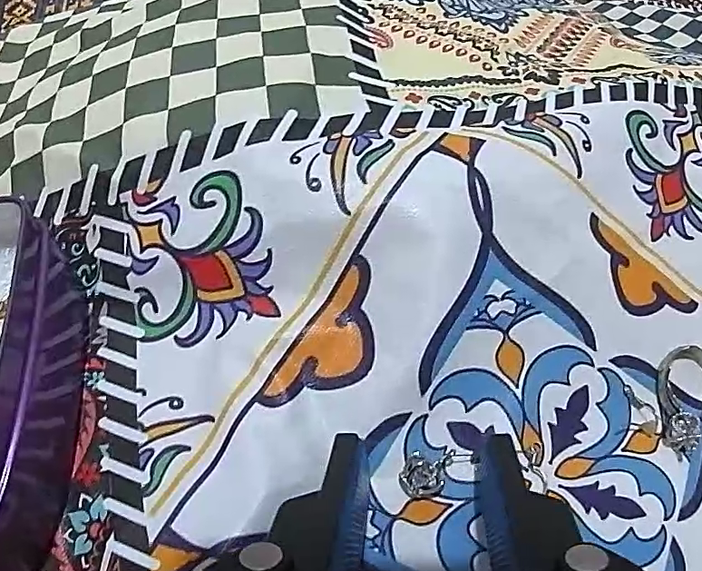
[request] Between the patchwork tablecloth at (262, 55) and point (429, 400), which is nearer the lens?
Options: the patchwork tablecloth at (262, 55) | point (429, 400)
[reply] point (429, 400)
[request] Between the small silver charm at (423, 475) and point (292, 68), which is at greater depth?
Options: point (292, 68) | the small silver charm at (423, 475)
[reply] point (292, 68)
[request] the purple heart-shaped tin at (49, 364) further than 70 mm from cam
Options: No | Yes
[reply] Yes
